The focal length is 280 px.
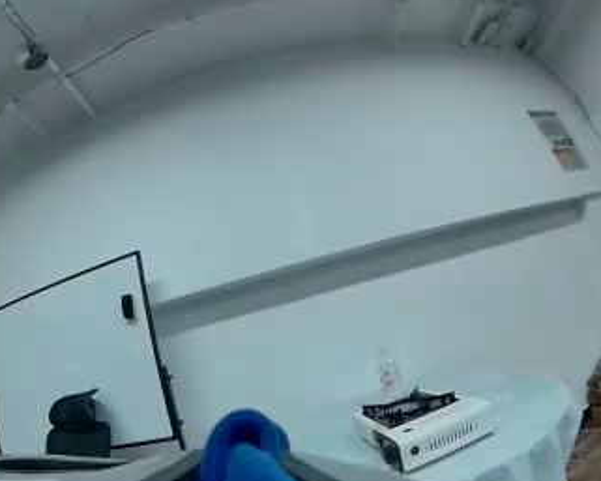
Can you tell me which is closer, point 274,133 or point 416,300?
point 416,300

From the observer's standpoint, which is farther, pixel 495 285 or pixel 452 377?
pixel 495 285

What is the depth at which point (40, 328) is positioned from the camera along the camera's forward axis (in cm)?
99.4

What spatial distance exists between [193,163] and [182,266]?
2.062 feet

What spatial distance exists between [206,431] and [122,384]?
516mm

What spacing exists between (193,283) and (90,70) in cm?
157.5

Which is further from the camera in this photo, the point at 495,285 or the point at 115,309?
the point at 495,285

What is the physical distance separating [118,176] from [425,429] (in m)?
1.887

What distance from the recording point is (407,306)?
1.491 metres

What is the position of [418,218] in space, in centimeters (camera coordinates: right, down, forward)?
(62.8, -13.3, 152.9)

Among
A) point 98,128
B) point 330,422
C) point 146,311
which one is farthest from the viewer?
point 98,128

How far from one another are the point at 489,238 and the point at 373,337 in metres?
1.003

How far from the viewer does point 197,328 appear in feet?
4.455

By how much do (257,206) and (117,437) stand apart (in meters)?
1.306

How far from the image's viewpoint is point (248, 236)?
141.6 cm

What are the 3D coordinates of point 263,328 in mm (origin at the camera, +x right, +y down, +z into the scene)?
(-185, 447, 1389)

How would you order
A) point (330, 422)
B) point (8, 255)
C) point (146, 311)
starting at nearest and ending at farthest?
point (330, 422) < point (146, 311) < point (8, 255)

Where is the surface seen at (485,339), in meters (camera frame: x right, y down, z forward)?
(1.075, 0.504, 1.452)

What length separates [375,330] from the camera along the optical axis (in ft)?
4.688

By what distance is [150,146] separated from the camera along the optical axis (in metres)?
1.619

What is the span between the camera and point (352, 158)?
165.3cm

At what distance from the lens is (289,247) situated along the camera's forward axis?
55.35 inches

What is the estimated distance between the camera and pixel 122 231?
1.388 meters
